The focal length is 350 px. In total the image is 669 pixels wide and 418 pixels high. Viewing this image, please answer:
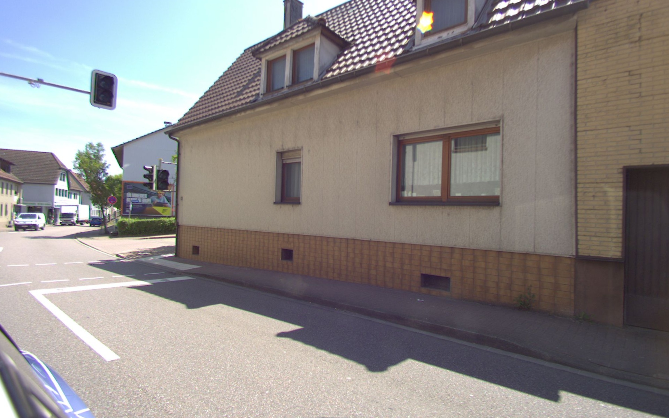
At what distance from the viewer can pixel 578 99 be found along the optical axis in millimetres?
5120

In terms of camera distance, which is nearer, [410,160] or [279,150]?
[410,160]

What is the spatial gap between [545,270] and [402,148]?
3.41m

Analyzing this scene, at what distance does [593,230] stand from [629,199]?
57 centimetres

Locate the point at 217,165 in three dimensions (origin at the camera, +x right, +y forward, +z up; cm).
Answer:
(-364, 1136, 136)

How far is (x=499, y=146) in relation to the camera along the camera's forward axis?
6.24 metres

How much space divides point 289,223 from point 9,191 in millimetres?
53856

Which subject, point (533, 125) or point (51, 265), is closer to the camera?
point (533, 125)

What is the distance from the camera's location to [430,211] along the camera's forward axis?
21.4 feet

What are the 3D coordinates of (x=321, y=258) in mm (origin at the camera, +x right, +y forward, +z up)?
(-196, 8286, -1166)

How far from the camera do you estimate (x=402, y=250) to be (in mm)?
6922

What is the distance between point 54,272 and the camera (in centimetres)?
898

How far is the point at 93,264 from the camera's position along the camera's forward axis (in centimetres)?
1105

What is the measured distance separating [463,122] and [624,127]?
7.54ft

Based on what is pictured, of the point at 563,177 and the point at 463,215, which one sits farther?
the point at 463,215

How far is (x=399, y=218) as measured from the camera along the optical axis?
6969mm

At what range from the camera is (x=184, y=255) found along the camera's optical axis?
12719mm

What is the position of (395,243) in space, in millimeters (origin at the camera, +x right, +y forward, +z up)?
(1342, 7010, -697)

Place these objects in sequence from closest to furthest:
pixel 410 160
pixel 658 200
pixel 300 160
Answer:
pixel 658 200, pixel 410 160, pixel 300 160

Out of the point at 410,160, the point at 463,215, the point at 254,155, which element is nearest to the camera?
the point at 463,215

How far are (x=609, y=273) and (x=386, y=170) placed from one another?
3932 mm

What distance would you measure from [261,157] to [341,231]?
3.55m

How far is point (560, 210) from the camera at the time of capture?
16.9ft
